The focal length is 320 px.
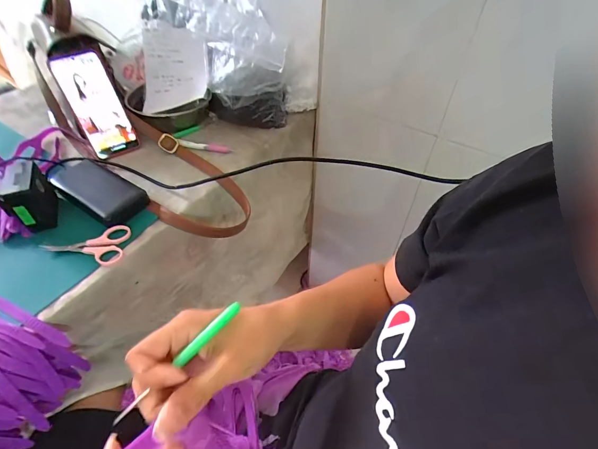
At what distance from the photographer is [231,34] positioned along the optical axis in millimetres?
527

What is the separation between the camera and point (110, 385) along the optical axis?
473mm

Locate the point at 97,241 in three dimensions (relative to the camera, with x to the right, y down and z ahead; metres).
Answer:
(-0.273, 0.023, 0.438)

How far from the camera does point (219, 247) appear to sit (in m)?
0.578

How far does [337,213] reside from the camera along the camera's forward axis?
2.814ft

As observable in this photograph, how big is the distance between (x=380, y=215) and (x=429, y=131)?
24.4 cm

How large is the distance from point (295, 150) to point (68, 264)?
0.442 m

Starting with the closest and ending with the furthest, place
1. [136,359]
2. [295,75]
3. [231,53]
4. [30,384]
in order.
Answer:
1. [136,359]
2. [30,384]
3. [231,53]
4. [295,75]

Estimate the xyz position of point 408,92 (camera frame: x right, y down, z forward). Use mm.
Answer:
(180, -217, 535)

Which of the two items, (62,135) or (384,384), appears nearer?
(384,384)

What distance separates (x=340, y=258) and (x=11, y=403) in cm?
79.8

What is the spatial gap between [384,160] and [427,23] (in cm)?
28.4

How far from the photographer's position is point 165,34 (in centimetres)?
63.4

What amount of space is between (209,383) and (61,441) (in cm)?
35.2

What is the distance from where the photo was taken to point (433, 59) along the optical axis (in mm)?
486

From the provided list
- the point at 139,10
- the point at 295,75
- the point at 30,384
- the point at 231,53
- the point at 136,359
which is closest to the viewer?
the point at 136,359

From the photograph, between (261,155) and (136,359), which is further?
(261,155)

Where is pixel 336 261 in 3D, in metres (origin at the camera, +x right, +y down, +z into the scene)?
(0.119, 0.117, 1.026)

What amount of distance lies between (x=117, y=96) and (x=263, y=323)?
501 millimetres

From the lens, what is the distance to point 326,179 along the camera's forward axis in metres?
0.785

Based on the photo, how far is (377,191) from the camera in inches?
28.52

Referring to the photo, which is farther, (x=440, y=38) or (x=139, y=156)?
(x=139, y=156)

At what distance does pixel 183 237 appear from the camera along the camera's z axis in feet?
1.640
